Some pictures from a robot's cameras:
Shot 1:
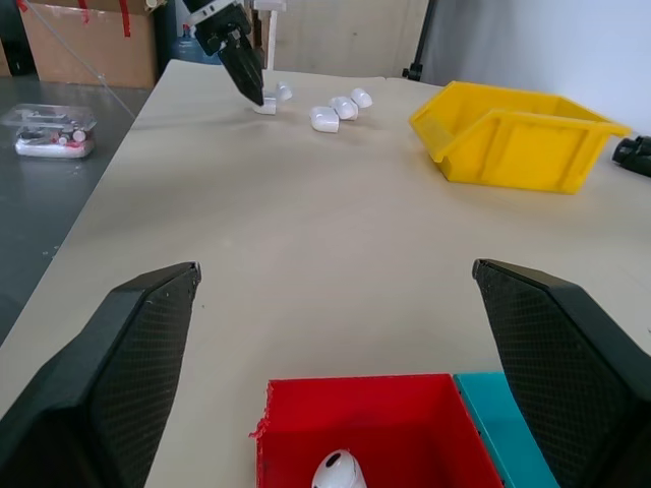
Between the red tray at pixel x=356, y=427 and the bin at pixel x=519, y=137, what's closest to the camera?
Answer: the red tray
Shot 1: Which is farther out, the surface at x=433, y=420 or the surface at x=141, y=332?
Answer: the surface at x=433, y=420
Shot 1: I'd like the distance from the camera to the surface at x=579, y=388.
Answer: 6.5 centimeters
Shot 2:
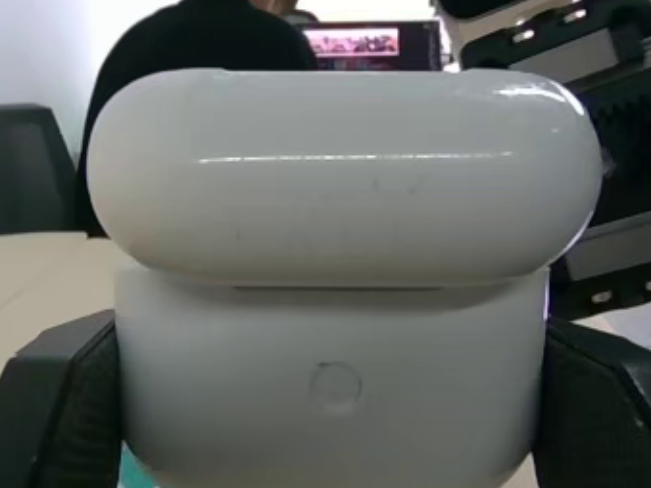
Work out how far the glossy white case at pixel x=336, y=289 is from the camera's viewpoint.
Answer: 8.2 centimeters
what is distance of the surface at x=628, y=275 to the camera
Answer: 15.2 centimeters
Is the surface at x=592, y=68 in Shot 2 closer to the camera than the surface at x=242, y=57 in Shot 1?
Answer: yes
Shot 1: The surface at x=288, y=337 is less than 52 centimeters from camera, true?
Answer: yes
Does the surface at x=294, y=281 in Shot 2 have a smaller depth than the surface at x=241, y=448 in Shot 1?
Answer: yes
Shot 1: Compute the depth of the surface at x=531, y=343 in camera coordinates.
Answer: 7.8 centimeters
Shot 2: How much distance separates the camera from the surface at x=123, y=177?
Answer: 7.8 centimeters
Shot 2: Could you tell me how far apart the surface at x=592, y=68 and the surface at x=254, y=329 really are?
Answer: 10.0 centimeters
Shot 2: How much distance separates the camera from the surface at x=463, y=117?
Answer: 7.9 centimeters
